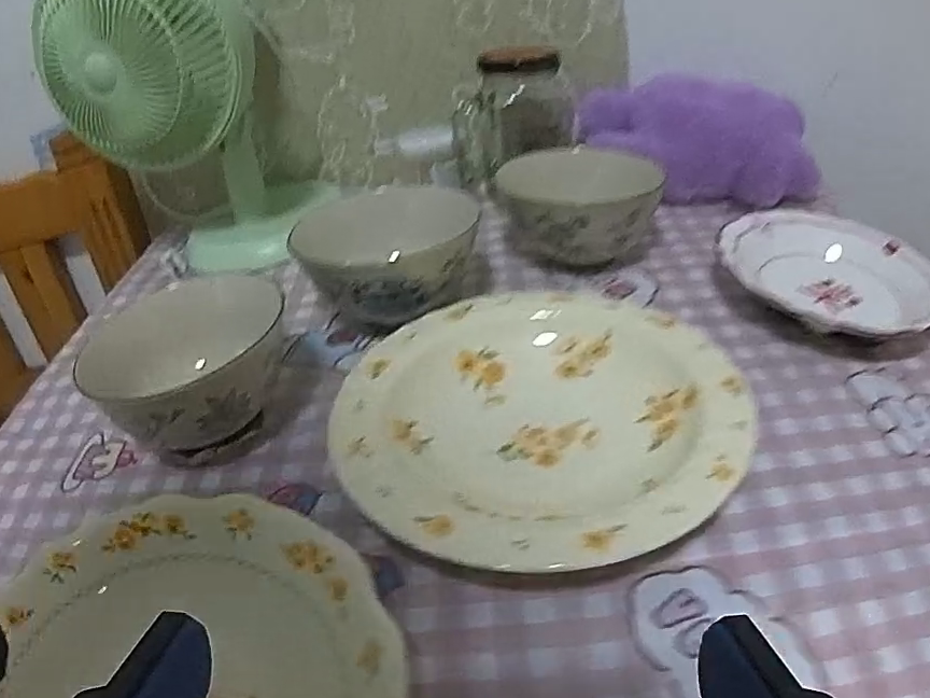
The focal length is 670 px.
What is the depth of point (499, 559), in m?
0.248
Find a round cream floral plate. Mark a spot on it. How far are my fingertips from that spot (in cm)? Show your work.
Where the fingertips would meet: pixel (458, 622), depth ≈ 12.9 cm
Round cream floral plate: pixel (546, 424), depth ≈ 34.3 cm
Ahead = object depth - fingertip depth = 34.3 - 12.9 = 21.4 cm
Right of the fingertips ≈ 4.7 cm
Down from the fingertips ≈ -4.4 cm
Straight-line distance = √(ahead² + right² + down²) = √(21.4² + 4.7² + (-4.4)²) = 22.3 cm
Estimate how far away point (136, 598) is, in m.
0.275
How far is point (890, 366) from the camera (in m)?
0.353
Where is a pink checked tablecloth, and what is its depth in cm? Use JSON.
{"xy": [890, 521], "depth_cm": 26.9}
